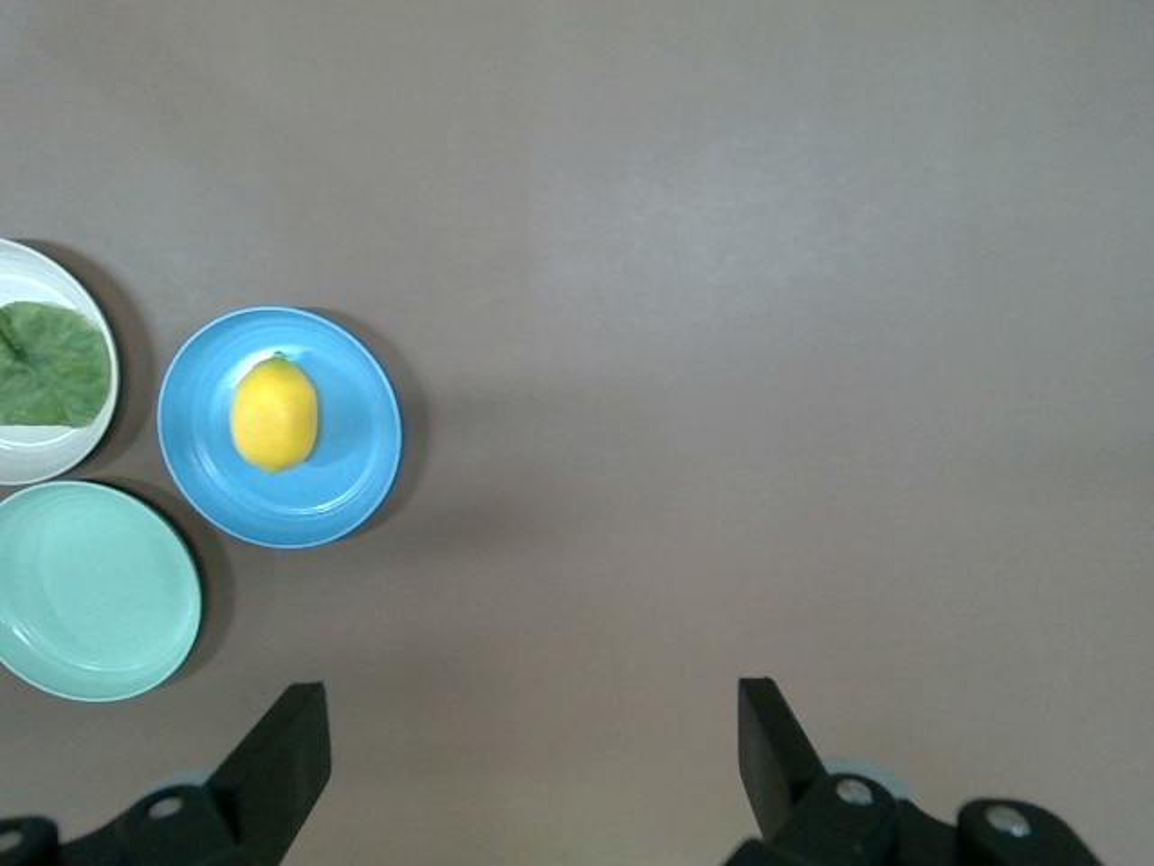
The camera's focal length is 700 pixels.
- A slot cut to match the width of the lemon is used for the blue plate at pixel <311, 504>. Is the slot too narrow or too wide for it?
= too narrow
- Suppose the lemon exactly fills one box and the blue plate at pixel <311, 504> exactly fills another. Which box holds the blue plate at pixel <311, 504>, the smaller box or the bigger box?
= the bigger box
